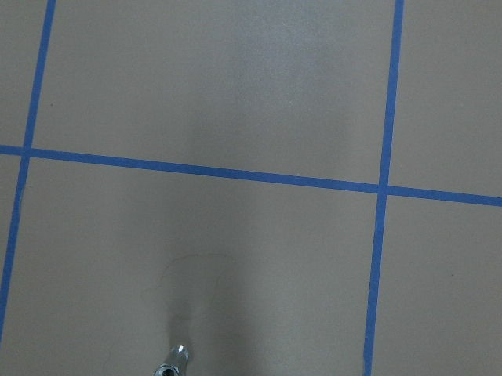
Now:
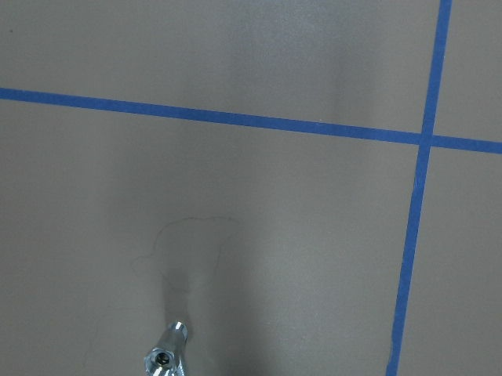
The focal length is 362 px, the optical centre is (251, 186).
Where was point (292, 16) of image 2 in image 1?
[274, 95]
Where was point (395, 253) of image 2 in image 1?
[363, 283]
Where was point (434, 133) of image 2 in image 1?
[389, 184]
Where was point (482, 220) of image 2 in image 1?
[433, 255]
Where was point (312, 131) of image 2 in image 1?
[292, 183]
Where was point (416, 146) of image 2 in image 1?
[375, 195]
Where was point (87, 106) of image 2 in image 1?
[110, 164]
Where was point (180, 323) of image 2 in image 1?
[182, 346]
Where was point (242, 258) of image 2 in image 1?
[236, 288]
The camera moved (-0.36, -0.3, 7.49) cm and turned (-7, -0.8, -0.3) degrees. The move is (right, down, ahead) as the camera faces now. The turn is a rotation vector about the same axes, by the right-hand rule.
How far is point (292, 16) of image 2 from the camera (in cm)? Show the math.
In image 1: (274, 95)
Lens distortion: small
With the camera's turn undone = (274, 95) rotated by (7, 0.8, 0.3) degrees = (281, 46)
Disparity in y = 46 − 16 = 30 px
Pixels from centre = 46 − 186 = -140 px
Depth = (focal length × move down − pixels from centre × move ahead) ÷ disparity = (362 × (-0.3) − (-140) × 7.49) ÷ 30 = (-108.6 − (-1048.6)) ÷ 30 = 940 ÷ 30 = 31.3 cm
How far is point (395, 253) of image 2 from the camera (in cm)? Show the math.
In image 1: (363, 283)
Lens distortion: small
With the camera's turn undone = (363, 283) rotated by (7, 0.8, 0.3) degrees = (365, 238)
Disparity in x = 365 − 395 = -30 px
Pixels from centre = 365 − 251 = 114 px
Depth = (focal length × move right − pixels from centre × move ahead) ÷ disparity = (362 × (-0.36) − 114 × 7.49) ÷ (-30) = (-130.32 − 853.86) ÷ (-30) = -984.18 ÷ (-30) = 32.8 cm
